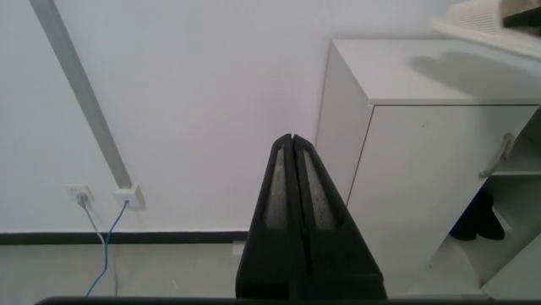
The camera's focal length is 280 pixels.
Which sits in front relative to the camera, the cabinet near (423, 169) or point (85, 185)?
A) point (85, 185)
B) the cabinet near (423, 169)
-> B
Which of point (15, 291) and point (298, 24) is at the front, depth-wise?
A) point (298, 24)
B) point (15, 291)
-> A
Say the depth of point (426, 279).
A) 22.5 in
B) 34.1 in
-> B
